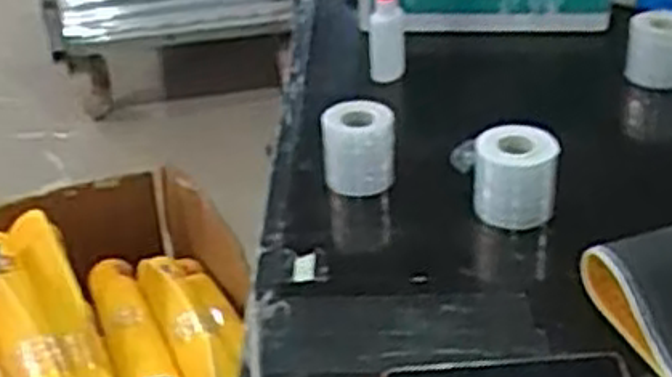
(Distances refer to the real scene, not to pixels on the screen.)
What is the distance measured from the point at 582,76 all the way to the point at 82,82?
5.757 ft

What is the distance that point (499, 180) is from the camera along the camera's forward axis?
816 mm

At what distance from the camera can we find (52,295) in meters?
1.159

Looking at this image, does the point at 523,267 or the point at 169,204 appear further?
the point at 169,204

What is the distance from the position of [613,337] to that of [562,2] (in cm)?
52.2

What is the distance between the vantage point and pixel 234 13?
9.639ft

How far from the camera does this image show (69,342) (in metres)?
1.025

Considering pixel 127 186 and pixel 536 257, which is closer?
pixel 536 257

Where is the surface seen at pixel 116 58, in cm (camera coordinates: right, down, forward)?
(-56.7, -33.6, 259.6)

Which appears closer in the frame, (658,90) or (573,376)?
(573,376)

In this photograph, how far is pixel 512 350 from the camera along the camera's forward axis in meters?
0.693

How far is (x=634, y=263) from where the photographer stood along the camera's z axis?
696mm

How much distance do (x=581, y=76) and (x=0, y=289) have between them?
716 mm

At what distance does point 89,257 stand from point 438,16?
611 mm

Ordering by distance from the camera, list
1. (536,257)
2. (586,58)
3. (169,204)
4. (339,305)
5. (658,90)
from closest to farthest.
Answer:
(339,305)
(536,257)
(658,90)
(586,58)
(169,204)

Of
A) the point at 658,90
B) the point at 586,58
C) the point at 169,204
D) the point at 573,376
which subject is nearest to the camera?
the point at 573,376

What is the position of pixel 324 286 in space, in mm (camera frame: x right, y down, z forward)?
(-9, 77, 779)

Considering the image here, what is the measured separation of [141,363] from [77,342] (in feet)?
0.463

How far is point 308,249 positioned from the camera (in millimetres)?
813

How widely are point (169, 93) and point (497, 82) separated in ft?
5.907

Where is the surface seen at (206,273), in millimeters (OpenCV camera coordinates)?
(-180, 118, 1390)

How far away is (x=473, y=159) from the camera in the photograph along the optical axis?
2.725 feet

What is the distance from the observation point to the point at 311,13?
4.096ft
